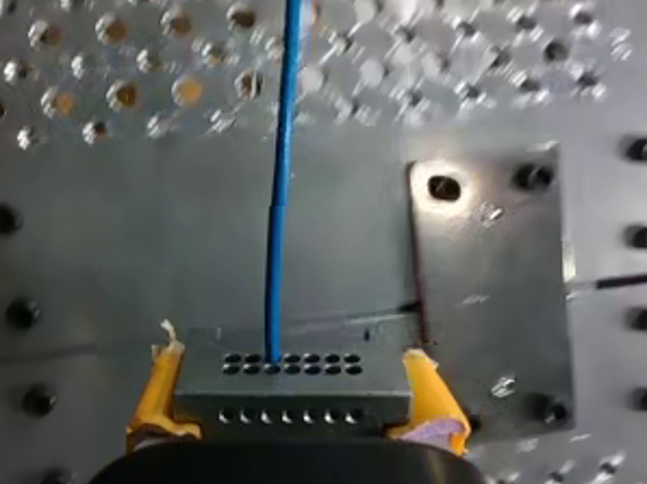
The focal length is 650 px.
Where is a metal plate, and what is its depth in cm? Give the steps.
Pixel: (485, 220)
Edges: (483, 155), (511, 436)
Size in the image = sqrt((511 - 483)^2 + (436 - 155)^2) = 282 px
Physical size: about 9.6 cm
Depth = focal length * physical size / size in the image = 650 * 9.6 / 282 = 22.1 cm
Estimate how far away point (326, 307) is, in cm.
21.9
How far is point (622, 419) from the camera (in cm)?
23.4
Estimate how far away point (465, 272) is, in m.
0.216
